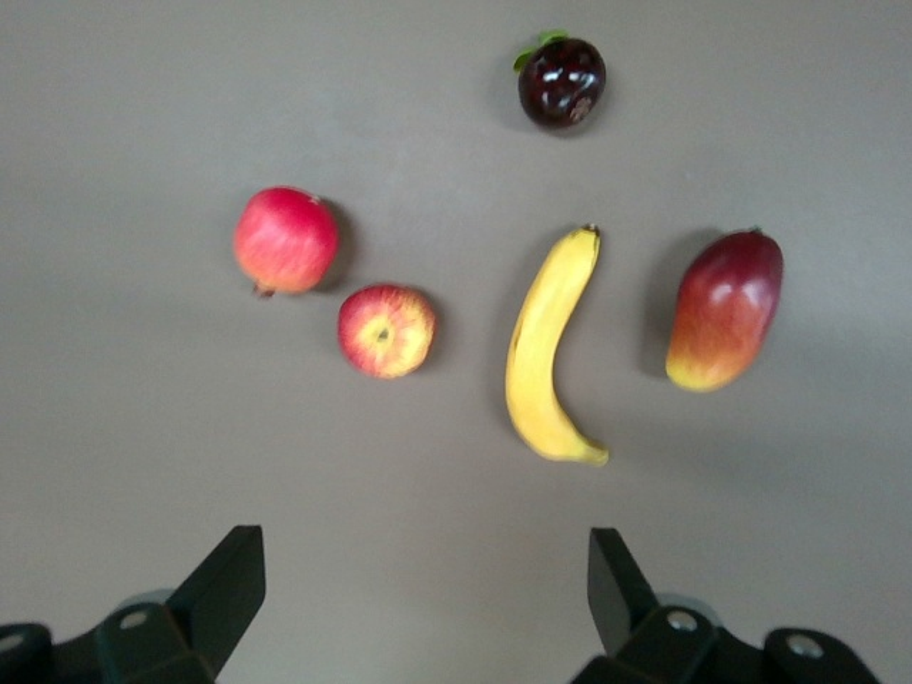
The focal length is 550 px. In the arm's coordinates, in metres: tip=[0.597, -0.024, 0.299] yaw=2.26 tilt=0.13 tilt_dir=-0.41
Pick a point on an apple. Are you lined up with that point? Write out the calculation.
Apple: pixel (386, 328)
Going straight down, the gripper lands at: (491, 368)
Error right in the image: about -0.072 m
Error up in the image: about 0.041 m
Image right, in the arm's axes = (cos(yaw), sin(yaw)) = (cos(2.26), sin(2.26)) = (-0.636, 0.772)
Image up, in the arm's axes = (-sin(yaw), cos(yaw)) = (-0.772, -0.636)
Move = error right * image right + error up * image up = -0.072 * (-0.636, 0.772) + 0.041 * (-0.772, -0.636) = (0.014, -0.082) m
Target = tip + move = (0.597, -0.024) + (0.014, -0.082) = (0.611, -0.106) m
Distance to move = sqrt(0.014^2 + (-0.082)^2) = 0.083 m
Lined up (within 0.02 m)? 0.083 >= 0.02, so no
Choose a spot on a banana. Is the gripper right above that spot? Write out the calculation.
Banana: pixel (549, 349)
Going straight down, the gripper lands at: (491, 368)
Error right in the image: about 0.047 m
Error up in the image: about 0.021 m
Image right, in the arm's axes = (cos(yaw), sin(yaw)) = (cos(2.26), sin(2.26)) = (-0.636, 0.772)
Image up, in the arm's axes = (-sin(yaw), cos(yaw)) = (-0.772, -0.636)
Move = error right * image right + error up * image up = 0.047 * (-0.636, 0.772) + 0.021 * (-0.772, -0.636) = (-0.046, 0.023) m
Target = tip + move = (0.597, -0.024) + (-0.046, 0.023) = (0.551, -0.001) m
Distance to move = sqrt((-0.046)^2 + 0.023^2) = 0.051 m
Lined up (within 0.02 m)? 0.051 >= 0.02, so no
